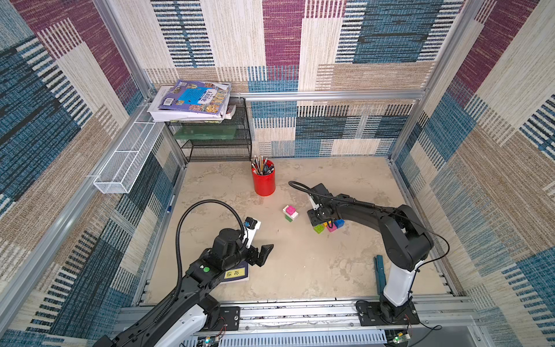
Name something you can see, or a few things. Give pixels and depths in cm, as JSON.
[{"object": "stack of books", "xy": [187, 101], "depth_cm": 81.3}, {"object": "green tray on shelf", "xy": [183, 132], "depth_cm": 102.6}, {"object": "white wire basket", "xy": [120, 173], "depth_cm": 72.0}, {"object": "dark blue notebook", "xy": [240, 272], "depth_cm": 83.1}, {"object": "red pencil cup", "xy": [264, 185], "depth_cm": 103.9}, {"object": "black wire shelf", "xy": [230, 121], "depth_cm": 85.7}]
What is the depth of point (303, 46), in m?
0.82
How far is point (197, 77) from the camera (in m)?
0.90
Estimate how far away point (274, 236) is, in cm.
95.8
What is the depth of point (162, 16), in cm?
73.6
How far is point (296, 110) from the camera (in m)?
1.05
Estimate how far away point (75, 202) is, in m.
0.58
